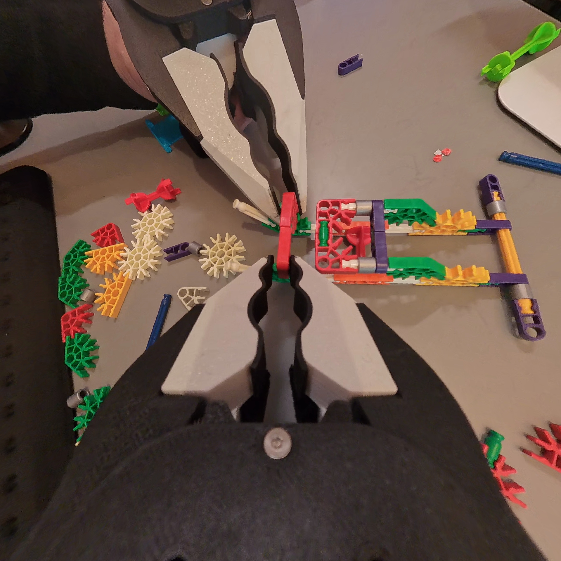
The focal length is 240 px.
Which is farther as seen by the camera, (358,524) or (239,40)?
(239,40)

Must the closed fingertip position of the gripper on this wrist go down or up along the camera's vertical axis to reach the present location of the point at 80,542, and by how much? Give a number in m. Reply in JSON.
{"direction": "down", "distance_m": 0.057}

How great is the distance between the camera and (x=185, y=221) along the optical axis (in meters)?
0.209

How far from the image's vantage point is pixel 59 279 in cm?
20.4

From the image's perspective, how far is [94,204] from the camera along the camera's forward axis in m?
0.233

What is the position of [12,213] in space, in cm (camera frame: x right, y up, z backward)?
(-25.0, 6.2, -21.9)

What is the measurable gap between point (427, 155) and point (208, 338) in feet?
0.713

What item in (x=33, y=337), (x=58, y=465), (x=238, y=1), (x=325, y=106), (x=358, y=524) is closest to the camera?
(x=358, y=524)

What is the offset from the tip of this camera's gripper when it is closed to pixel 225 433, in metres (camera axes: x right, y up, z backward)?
(-0.012, -0.048, 0.102)

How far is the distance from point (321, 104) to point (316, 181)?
0.297 feet

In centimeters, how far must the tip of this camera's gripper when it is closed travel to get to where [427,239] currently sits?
10.7

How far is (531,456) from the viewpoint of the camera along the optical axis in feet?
0.395

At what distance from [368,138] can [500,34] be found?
16.1 centimetres

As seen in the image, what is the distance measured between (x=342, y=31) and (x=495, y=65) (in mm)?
154

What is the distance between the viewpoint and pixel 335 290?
0.101 metres

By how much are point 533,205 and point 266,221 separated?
0.186m

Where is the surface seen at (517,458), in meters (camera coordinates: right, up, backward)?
(0.125, -0.094, -0.124)

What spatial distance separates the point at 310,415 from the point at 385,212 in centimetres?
13.4

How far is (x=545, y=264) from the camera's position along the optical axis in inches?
5.94

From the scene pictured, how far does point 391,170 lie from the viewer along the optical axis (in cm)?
19.1

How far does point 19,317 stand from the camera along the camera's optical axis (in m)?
0.181

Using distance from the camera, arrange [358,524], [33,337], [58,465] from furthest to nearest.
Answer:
[33,337], [58,465], [358,524]

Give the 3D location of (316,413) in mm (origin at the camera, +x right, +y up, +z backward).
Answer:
(22, -82, -146)

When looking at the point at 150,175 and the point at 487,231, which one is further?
the point at 150,175

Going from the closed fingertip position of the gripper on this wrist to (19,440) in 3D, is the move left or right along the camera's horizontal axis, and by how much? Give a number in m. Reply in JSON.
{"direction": "left", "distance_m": 0.167}

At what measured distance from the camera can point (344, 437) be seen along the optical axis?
0.165 ft
